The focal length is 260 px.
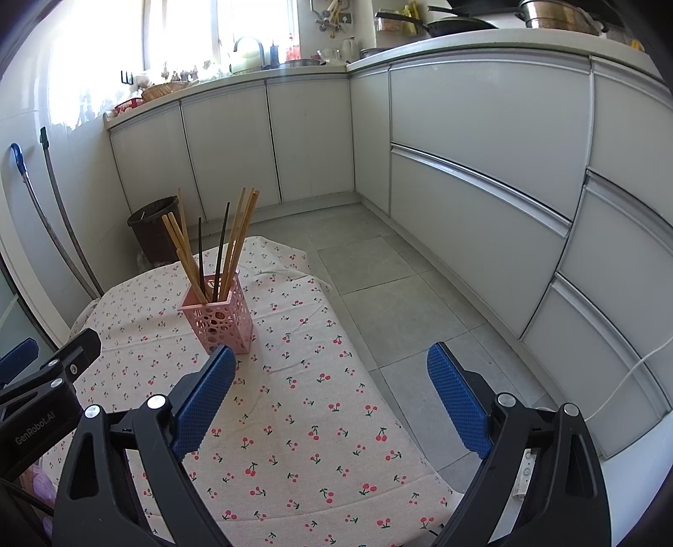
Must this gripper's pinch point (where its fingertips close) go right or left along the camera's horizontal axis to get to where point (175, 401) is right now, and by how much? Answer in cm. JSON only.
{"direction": "left", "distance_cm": 5.2}

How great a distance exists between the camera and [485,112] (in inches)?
16.81

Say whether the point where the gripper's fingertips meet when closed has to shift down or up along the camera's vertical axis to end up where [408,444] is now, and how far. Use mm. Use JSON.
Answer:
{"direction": "down", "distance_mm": 148}

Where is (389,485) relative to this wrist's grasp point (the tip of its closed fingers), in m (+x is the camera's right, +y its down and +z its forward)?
(0.058, 0.178, 0.071)

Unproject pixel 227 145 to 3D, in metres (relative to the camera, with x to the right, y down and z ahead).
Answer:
(-0.481, -0.614, 1.021)

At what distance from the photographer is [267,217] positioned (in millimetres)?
1318

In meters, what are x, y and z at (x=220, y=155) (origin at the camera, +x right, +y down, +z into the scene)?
(-0.520, -0.573, 1.034)

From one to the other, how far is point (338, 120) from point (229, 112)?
0.528m

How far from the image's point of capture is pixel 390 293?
2.717 feet

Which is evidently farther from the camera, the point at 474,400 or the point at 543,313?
the point at 543,313

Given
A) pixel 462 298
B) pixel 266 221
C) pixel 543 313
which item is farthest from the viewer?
pixel 266 221

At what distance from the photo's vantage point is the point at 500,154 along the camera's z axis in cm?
44.2

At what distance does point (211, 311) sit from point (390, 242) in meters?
0.897

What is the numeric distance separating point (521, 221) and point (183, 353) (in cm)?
70.3

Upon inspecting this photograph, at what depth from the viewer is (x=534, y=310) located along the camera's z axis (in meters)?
0.455

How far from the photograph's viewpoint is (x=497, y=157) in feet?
1.481

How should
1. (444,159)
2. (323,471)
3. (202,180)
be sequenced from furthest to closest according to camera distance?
(202,180)
(444,159)
(323,471)

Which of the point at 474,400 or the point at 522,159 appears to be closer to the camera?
the point at 474,400

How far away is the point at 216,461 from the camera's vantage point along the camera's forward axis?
0.735 feet

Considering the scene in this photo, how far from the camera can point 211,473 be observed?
210 mm

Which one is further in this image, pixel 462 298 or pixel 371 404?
pixel 462 298

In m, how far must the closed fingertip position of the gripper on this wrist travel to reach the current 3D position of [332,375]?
0.211

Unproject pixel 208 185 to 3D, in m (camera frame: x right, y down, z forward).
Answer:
(-0.595, -0.449, 1.101)

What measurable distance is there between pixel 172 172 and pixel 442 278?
4.149 feet

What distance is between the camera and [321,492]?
7.86 inches

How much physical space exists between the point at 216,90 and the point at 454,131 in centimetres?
99.2

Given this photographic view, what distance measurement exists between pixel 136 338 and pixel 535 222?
0.828 metres
